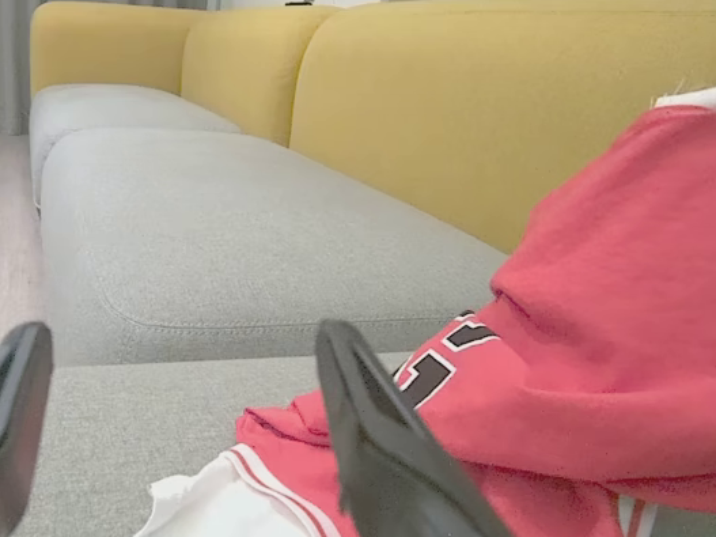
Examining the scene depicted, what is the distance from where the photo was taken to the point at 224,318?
60.6cm

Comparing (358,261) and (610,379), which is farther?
(358,261)

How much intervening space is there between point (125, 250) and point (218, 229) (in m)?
0.116

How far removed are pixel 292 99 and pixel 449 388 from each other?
4.922 ft

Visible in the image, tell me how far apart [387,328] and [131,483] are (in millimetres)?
403

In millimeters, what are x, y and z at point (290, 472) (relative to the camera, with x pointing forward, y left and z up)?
(302, 30, -93)

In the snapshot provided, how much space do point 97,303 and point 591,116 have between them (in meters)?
0.628

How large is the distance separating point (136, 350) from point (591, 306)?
401 millimetres

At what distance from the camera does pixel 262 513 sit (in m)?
0.273

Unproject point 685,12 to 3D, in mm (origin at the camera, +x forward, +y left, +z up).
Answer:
(832, -347, 278)

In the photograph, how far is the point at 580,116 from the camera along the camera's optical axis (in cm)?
90.4

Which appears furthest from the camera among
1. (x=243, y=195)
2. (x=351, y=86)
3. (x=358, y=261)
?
(x=351, y=86)

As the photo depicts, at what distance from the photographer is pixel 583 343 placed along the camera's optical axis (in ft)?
0.946

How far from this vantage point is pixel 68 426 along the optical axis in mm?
325

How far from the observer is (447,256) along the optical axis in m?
0.816

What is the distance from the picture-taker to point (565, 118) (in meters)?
0.921

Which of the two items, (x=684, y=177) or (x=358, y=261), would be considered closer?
(x=684, y=177)

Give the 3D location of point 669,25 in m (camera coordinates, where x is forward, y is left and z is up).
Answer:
(0.836, -0.332, 0.267)

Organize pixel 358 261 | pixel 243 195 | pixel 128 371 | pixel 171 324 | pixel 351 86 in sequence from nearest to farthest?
1. pixel 128 371
2. pixel 171 324
3. pixel 358 261
4. pixel 243 195
5. pixel 351 86

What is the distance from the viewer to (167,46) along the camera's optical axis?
8.677 feet

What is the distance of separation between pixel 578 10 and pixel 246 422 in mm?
824

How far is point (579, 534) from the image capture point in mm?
270

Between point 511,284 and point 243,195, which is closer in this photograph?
point 511,284
